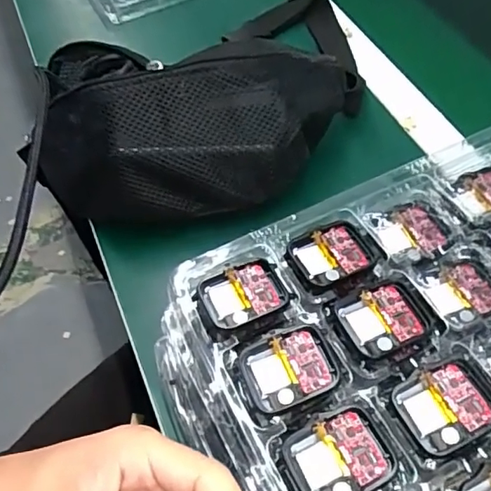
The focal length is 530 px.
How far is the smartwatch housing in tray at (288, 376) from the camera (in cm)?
25.7
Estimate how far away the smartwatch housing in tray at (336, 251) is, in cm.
29.9
